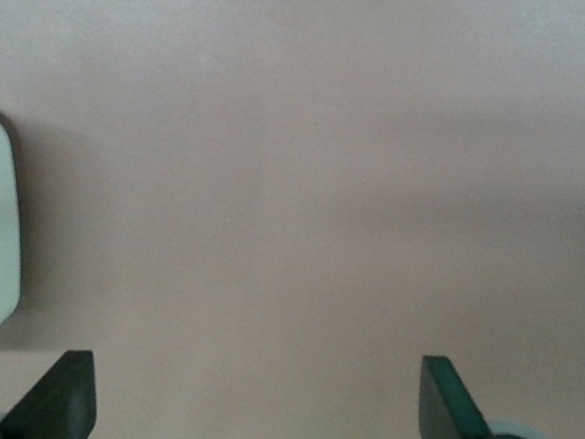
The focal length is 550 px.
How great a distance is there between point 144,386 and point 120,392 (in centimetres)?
3.1

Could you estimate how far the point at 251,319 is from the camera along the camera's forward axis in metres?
0.658

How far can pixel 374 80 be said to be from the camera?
0.572m

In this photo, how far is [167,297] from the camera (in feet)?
2.128

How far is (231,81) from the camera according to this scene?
57.3 centimetres

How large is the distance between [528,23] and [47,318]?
24.72 inches

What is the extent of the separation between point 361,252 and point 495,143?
190 millimetres

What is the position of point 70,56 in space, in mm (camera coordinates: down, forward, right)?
(-171, 564, -232)

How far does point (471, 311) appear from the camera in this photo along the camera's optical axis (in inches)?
25.74

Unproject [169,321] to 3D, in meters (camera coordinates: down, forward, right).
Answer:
(0.118, 0.658, -0.145)

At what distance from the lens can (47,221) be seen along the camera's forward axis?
0.620 metres

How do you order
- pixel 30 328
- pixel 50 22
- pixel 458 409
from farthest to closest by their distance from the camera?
1. pixel 30 328
2. pixel 50 22
3. pixel 458 409

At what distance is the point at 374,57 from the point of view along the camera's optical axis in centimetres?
56.4

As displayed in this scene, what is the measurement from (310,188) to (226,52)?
17.2 centimetres

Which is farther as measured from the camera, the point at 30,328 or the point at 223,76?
the point at 30,328

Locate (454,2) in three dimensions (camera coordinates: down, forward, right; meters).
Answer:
(-0.222, 0.548, 0.165)

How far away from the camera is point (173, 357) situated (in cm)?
67.2

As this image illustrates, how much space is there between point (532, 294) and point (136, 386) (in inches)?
19.05

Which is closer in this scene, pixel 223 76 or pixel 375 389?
pixel 223 76

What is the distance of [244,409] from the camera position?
69.4 centimetres

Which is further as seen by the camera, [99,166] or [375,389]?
[375,389]

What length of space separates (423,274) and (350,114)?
0.203 m

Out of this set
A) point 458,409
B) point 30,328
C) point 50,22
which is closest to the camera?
point 458,409
